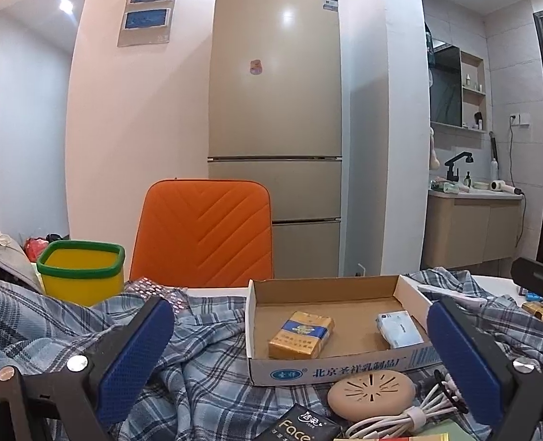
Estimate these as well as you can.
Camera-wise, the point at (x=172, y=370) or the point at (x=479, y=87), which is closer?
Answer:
The point at (x=172, y=370)
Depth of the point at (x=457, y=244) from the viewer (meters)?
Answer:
1.41 m
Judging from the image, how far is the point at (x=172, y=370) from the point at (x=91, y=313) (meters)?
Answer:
0.11 m
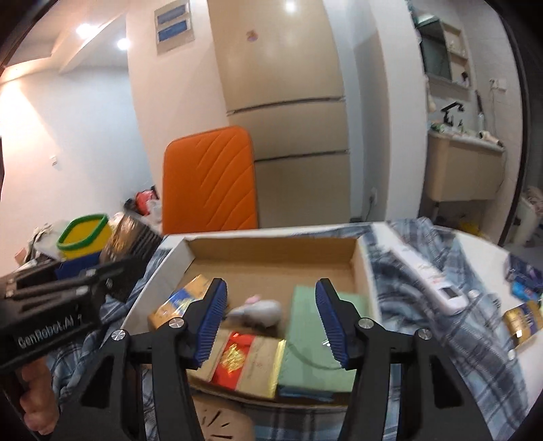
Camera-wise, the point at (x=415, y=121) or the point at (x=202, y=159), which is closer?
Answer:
The point at (x=202, y=159)
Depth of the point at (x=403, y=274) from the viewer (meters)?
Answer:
0.20 m
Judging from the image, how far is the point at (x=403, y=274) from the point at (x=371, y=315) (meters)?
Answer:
0.08 m
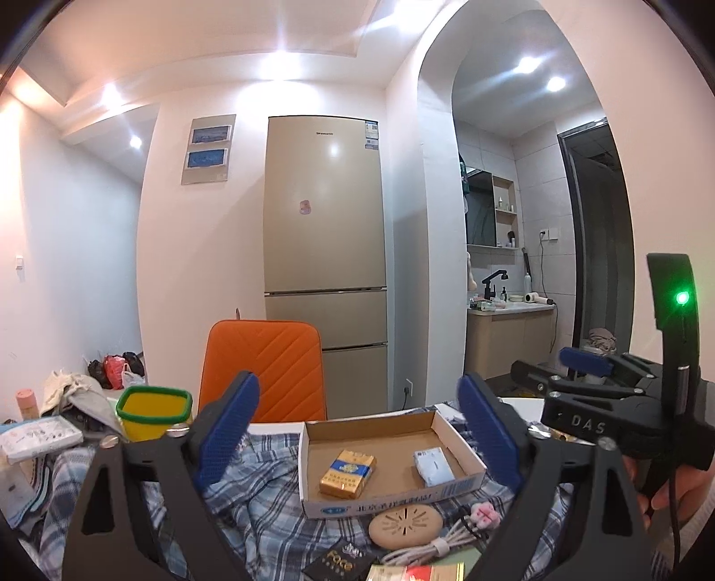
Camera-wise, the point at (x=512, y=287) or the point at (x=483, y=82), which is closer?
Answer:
The point at (x=483, y=82)
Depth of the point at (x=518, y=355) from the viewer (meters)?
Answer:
1.54 m
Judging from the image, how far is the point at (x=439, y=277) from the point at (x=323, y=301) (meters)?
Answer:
0.61 m
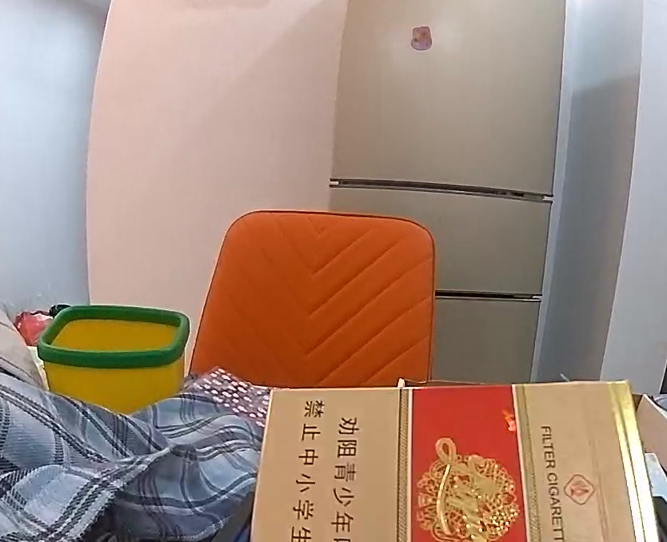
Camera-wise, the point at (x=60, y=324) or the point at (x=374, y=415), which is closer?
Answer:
The point at (x=374, y=415)
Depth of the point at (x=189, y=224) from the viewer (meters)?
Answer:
1.67 m
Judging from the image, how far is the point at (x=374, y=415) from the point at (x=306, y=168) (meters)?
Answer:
1.57 m
